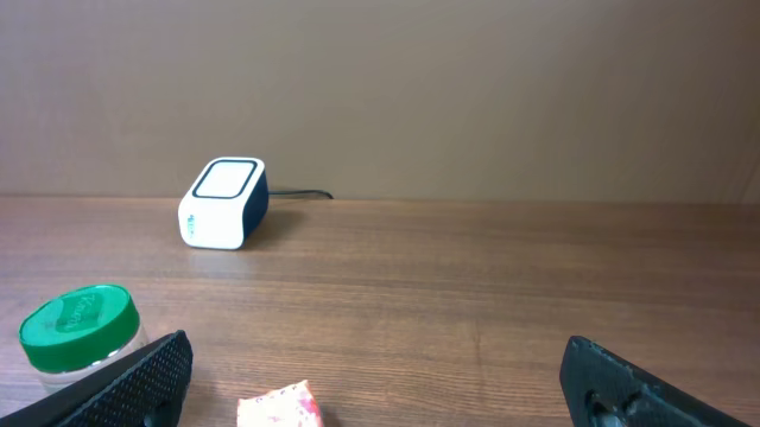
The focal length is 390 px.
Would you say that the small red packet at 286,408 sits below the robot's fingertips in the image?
Yes.

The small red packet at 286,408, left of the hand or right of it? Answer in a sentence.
To line up with the small red packet at 286,408, the gripper must shift left.

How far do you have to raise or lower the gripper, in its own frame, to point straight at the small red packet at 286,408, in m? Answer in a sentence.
The gripper's vertical error to the small red packet at 286,408, expressed in its own frame, is 0.154m down.

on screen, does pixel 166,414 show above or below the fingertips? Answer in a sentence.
Pixel 166,414 appears below the fingertips in the image.

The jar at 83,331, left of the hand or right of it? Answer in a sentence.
To line up with the jar at 83,331, the gripper must shift left.

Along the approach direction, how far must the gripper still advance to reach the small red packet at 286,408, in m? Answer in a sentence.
Along where the gripper points, the separation between its tips and the small red packet at 286,408 is 0.105m.

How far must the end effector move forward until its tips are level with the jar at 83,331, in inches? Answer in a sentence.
To be level with the jar at 83,331, the gripper must still advance 4.8in.

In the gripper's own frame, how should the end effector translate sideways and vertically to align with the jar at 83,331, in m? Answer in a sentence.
The sideways and vertical offset from the gripper's axis to the jar at 83,331 is 0.193m left and 0.105m down.

